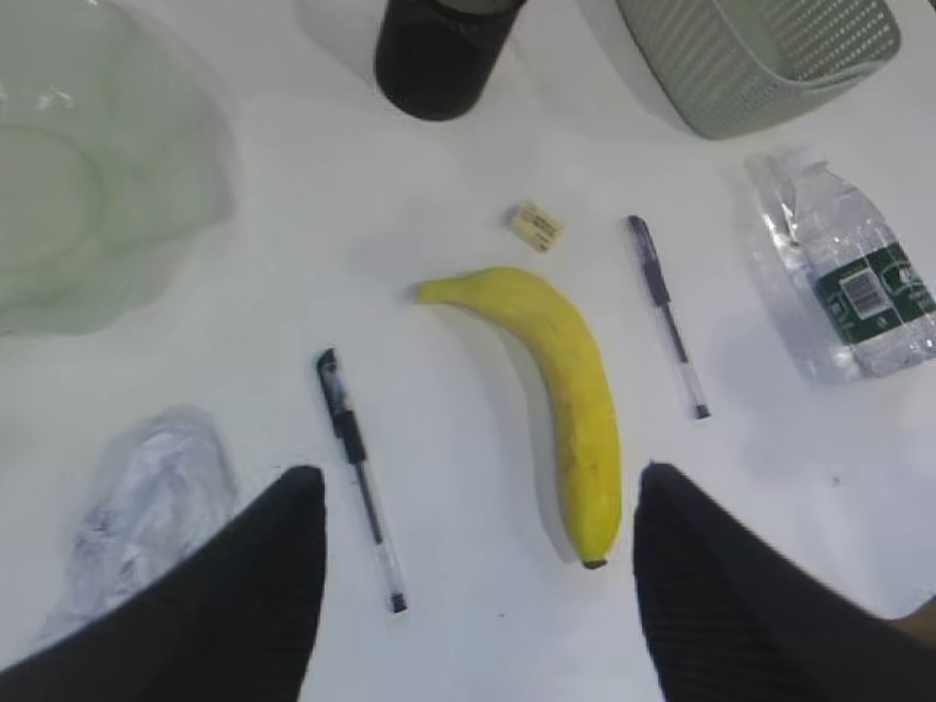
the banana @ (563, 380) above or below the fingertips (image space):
above
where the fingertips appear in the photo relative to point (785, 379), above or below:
below
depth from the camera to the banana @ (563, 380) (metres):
0.435
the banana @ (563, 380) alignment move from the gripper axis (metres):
right 0.054, down 0.114
